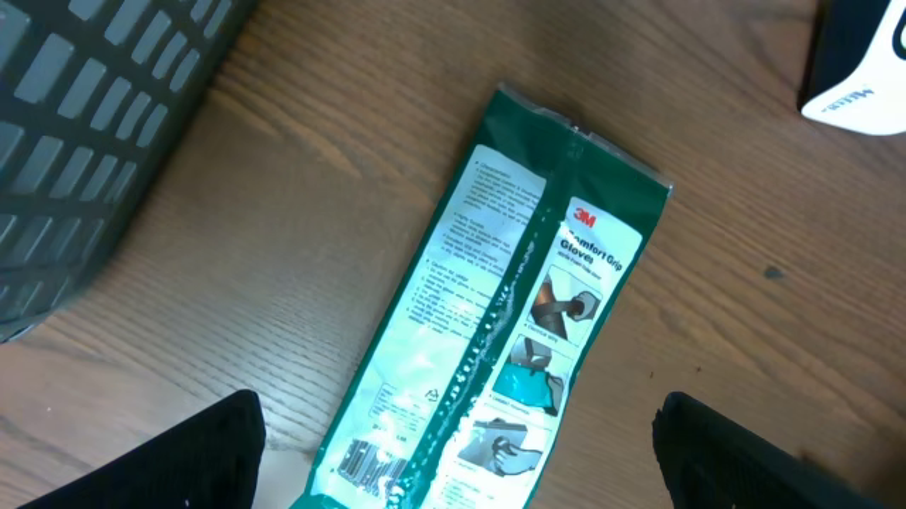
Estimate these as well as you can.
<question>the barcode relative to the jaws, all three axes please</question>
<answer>2.0 inches to the left, 6.6 inches down, 4.8 inches forward</answer>
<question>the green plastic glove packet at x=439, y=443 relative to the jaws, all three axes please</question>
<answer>0.4 inches to the left, 6.1 inches down, 5.1 inches forward</answer>
